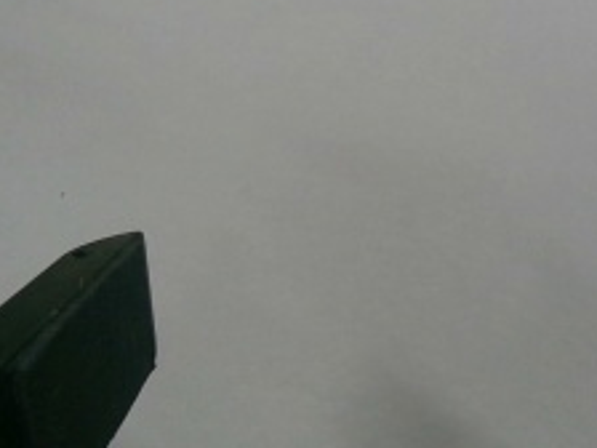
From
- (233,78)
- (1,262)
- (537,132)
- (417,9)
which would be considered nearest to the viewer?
(1,262)

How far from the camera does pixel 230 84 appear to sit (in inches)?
8.54

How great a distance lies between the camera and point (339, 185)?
186 mm

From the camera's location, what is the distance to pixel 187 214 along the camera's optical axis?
0.18 meters

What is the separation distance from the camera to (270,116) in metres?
0.21

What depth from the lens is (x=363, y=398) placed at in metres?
0.15

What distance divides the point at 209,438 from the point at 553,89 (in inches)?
6.63

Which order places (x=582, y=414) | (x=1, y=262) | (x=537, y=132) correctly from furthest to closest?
(x=537, y=132) > (x=1, y=262) > (x=582, y=414)

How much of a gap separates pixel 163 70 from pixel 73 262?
0.500ft

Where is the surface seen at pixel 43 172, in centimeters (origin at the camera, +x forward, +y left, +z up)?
(19.6, 8.2, 1.7)

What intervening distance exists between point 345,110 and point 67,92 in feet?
0.33

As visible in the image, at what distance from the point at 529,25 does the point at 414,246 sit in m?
0.12

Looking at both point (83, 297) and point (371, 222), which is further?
point (371, 222)

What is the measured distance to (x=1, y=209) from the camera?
18.8cm

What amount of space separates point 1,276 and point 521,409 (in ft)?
0.49

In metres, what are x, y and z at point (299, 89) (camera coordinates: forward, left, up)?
(0.214, -0.001, 0.049)

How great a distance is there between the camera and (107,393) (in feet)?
0.27

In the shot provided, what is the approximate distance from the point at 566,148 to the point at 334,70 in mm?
88

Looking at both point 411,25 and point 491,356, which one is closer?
point 491,356

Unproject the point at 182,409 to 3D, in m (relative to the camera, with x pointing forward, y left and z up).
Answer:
(0.147, 0.029, -0.047)

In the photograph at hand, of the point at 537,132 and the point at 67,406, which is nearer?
the point at 67,406

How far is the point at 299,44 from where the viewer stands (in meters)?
0.23

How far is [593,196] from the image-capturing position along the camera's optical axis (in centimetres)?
17.9
